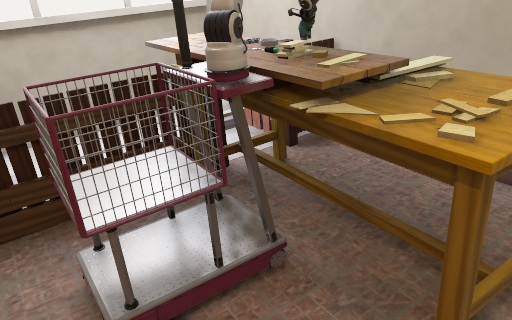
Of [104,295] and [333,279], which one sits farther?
[333,279]

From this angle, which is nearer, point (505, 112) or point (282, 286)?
point (505, 112)

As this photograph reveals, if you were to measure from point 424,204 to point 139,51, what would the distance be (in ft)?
9.245

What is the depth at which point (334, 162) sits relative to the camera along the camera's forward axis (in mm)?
2771

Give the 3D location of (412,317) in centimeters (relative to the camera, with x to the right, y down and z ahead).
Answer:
(58.5, 58.9, 151.6)

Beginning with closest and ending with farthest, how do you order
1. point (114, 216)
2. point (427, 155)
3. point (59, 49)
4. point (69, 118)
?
point (427, 155) < point (114, 216) < point (69, 118) < point (59, 49)

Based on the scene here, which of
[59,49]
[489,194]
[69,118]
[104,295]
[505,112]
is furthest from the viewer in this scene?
[59,49]

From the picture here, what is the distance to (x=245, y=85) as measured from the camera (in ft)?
4.654

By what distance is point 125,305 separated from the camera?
1471mm

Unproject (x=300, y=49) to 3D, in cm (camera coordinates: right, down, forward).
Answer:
(18.7, -46.4, 170.3)

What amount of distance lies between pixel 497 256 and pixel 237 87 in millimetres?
1368

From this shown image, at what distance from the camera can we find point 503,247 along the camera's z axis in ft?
6.025

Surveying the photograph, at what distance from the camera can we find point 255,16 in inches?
152.87

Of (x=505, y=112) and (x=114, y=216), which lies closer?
(x=505, y=112)

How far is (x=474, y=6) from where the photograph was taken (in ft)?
7.221

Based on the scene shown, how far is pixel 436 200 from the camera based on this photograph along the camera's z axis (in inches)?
88.05

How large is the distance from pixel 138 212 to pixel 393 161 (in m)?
0.839

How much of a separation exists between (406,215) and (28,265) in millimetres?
1922

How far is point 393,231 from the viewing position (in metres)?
1.704

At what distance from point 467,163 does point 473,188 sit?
3.95 inches

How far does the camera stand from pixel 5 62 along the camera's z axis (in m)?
3.195

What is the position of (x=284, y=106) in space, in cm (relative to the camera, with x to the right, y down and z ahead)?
(10.6, -20.0, 151.4)

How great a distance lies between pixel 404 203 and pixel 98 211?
5.254 ft
